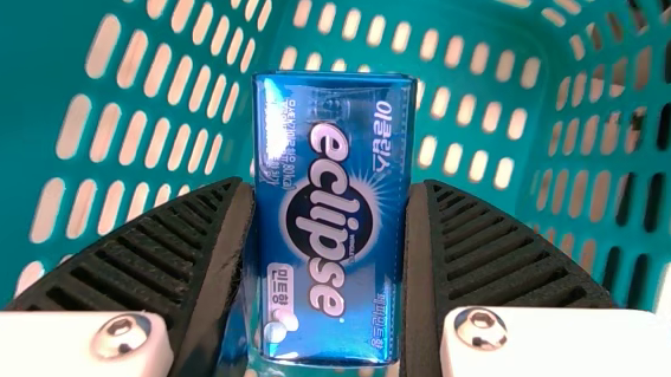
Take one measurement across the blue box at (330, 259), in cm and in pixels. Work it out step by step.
True size ≈ 7.3 cm
Opposite edges: (328, 362), (335, 73)
Size in pixels = √((335 − 328)² + (362 − 73)²) = 289 px
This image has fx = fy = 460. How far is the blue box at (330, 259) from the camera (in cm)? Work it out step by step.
Distance from the camera = focal length × true size / size in pixels = 460 × 7.3 / 289 = 11.6 cm
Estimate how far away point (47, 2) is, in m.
0.153
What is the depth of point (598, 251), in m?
0.213
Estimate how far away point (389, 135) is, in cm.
10.9
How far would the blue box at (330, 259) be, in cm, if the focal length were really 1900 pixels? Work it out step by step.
Distance from the camera = focal length × true size / size in pixels = 1900 × 7.3 / 289 = 48.0 cm
